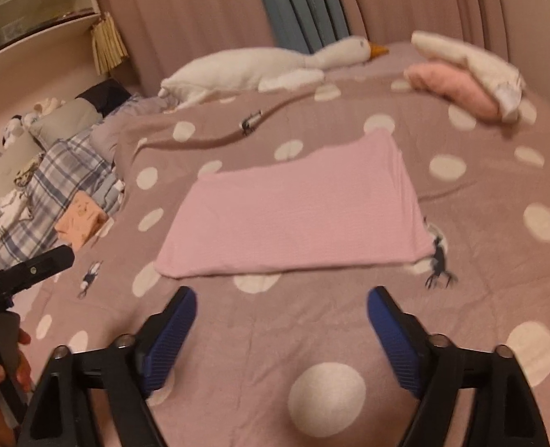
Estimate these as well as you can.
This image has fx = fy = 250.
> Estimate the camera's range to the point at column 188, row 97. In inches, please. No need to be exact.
The camera is 29 in from the point at column 188, row 97.
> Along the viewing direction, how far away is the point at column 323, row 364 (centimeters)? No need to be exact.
Approximately 20 cm.
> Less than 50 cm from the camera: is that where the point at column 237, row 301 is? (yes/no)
yes
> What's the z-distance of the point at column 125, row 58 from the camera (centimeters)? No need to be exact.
118 cm from the camera.
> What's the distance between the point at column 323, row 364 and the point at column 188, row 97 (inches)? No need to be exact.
It's about 33 in.
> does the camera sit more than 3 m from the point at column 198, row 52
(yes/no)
no
